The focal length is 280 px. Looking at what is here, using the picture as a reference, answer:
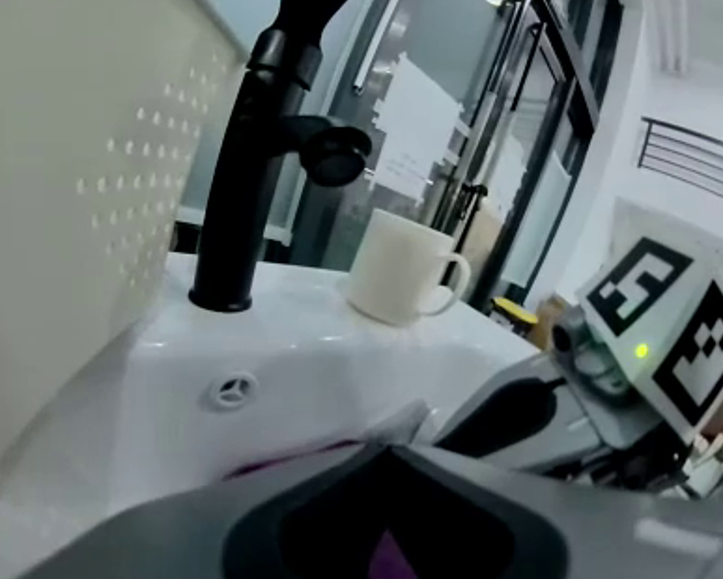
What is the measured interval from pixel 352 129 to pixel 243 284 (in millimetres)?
131

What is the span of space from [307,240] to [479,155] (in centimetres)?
108.7

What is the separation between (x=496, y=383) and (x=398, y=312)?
10.3cm

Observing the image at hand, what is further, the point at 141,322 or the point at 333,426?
the point at 333,426

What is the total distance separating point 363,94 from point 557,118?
1.777m

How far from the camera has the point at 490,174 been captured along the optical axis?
1.494m

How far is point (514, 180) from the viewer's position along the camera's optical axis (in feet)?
5.870

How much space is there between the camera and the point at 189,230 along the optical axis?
92.8 centimetres

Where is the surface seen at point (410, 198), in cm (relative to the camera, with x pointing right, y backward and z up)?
(23.4, -133.7, 44.7)

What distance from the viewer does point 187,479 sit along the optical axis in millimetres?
148

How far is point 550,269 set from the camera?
8.366 feet

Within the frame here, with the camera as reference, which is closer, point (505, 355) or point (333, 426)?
point (333, 426)

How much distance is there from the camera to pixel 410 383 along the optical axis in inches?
10.36

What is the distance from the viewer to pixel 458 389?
0.996 ft

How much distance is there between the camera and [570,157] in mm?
2378

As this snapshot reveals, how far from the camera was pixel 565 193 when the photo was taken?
7.991 feet

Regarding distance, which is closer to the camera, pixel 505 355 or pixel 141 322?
pixel 141 322

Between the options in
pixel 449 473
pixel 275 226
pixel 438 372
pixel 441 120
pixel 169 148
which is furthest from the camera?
pixel 441 120

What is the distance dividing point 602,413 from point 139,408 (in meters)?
0.239

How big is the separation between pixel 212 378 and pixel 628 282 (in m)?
0.232

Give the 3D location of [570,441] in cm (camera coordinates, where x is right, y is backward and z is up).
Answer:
(10.1, -10.5, -7.4)

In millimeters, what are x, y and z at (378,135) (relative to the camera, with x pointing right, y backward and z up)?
(63, -1085, 637)

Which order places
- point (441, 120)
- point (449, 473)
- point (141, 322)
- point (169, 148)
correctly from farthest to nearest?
point (441, 120) → point (141, 322) → point (169, 148) → point (449, 473)
